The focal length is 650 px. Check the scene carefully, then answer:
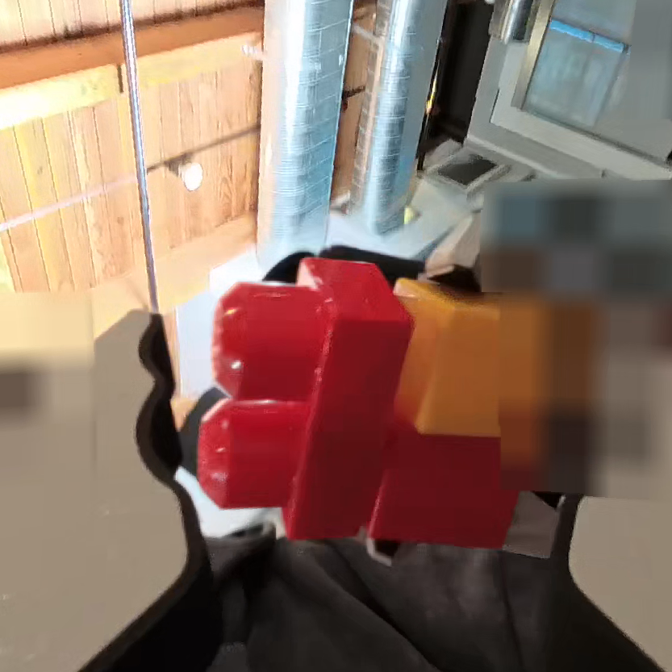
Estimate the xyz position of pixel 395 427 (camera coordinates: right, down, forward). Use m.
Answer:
(0.015, 0.022, 0.154)

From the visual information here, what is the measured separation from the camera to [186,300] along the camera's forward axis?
3.926m

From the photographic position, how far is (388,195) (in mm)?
4214

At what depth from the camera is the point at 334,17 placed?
309.8 cm

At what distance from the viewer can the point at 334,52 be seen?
10.567 ft

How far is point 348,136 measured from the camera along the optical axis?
4.580 meters

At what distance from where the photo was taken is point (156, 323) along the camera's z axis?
121 millimetres

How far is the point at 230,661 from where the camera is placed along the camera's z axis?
467 mm

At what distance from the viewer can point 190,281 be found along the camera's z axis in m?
3.821

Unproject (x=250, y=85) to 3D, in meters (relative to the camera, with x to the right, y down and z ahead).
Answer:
(-0.473, -1.437, 3.832)

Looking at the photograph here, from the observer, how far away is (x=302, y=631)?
519 mm

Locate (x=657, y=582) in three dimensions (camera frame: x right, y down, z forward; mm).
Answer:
(35, 27, 68)
